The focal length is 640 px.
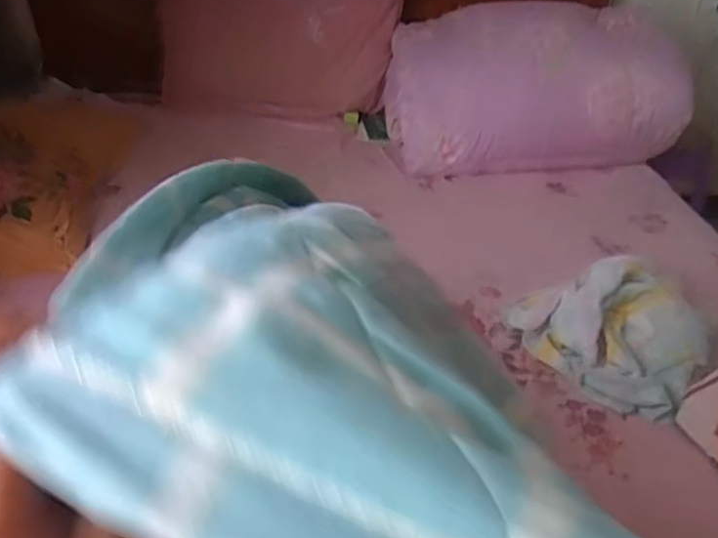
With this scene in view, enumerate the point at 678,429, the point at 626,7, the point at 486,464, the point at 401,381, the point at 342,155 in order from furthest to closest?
the point at 626,7 > the point at 342,155 > the point at 678,429 > the point at 401,381 > the point at 486,464

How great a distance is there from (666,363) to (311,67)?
119.5 cm

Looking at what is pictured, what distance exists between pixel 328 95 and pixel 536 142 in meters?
0.60

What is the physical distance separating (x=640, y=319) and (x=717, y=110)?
1.29 meters

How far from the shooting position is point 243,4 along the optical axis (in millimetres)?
1737

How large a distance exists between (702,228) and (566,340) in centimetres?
61.7

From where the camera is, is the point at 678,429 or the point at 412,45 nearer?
the point at 678,429

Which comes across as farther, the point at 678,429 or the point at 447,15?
the point at 447,15

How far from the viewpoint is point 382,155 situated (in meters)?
1.65

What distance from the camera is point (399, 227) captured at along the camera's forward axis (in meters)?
1.43

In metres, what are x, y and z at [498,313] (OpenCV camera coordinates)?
(0.253, 0.083, 1.183)

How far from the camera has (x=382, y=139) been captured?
1.74 m

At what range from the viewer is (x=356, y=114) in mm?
1808

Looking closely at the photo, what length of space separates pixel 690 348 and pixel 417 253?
536 millimetres

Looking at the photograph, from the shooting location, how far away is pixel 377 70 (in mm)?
1782

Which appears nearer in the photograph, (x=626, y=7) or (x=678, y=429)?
(x=678, y=429)

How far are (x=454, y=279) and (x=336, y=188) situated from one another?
0.36m

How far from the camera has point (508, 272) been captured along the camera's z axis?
4.388 ft

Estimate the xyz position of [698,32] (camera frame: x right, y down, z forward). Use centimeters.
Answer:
(102.3, -71.2, 206.0)

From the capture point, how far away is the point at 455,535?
128mm

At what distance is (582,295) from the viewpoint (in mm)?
1113

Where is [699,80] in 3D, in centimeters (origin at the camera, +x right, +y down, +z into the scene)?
(104.6, -57.8, 209.0)

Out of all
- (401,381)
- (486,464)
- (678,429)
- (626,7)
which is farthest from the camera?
(626,7)
